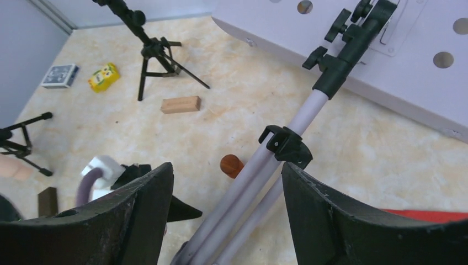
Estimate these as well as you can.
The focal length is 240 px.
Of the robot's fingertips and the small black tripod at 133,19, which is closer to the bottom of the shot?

The robot's fingertips

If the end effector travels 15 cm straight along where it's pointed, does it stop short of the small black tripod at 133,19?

Yes

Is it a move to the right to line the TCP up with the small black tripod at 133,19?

No

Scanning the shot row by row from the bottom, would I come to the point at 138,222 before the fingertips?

Yes

